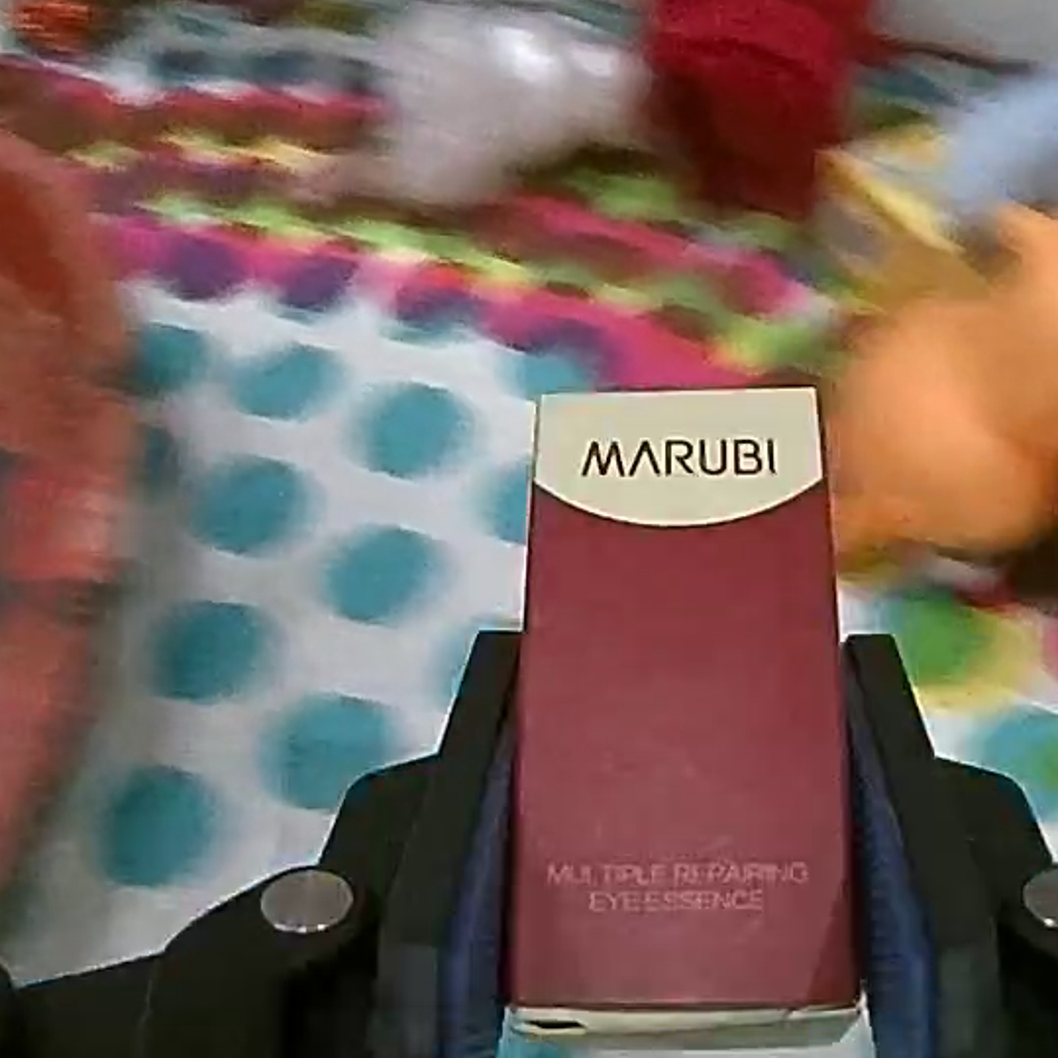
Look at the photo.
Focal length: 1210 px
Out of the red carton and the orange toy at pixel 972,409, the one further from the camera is the orange toy.
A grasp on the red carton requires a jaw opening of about 2.8 centimeters.
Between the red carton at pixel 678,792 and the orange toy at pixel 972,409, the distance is 12.5 centimeters.
